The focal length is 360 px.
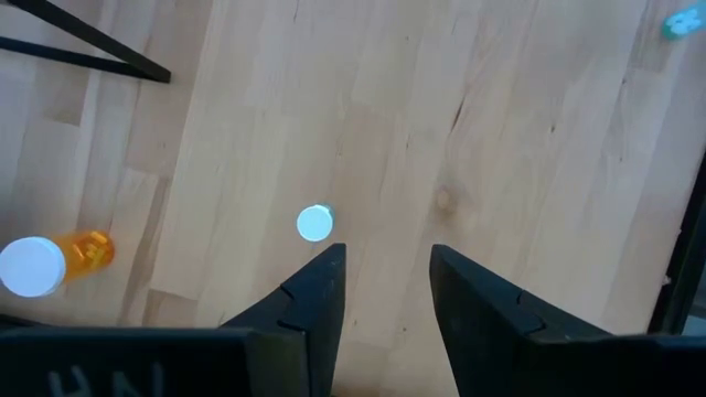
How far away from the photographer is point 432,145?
32.5 centimetres

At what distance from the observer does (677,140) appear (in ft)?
1.07

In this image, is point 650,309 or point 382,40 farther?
point 650,309

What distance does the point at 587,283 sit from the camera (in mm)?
336

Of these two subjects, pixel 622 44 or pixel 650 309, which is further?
pixel 650 309

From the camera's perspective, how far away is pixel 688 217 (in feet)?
1.09

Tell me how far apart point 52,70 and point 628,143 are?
53.0 centimetres

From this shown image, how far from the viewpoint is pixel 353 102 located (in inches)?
12.68

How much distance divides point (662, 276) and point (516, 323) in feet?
1.26

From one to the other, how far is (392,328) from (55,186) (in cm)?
34.1

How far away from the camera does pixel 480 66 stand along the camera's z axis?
0.32 m

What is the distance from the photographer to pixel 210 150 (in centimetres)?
32.5

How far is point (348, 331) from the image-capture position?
13.32 inches

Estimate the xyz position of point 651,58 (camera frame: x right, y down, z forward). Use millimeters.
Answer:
(267, -129, 319)

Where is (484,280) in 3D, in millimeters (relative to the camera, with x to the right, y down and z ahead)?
(29, 17, 79)

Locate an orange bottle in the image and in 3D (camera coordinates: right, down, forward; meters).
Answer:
(50, 263), at (-0.232, 0.046, 0.268)

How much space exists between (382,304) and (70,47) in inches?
14.49
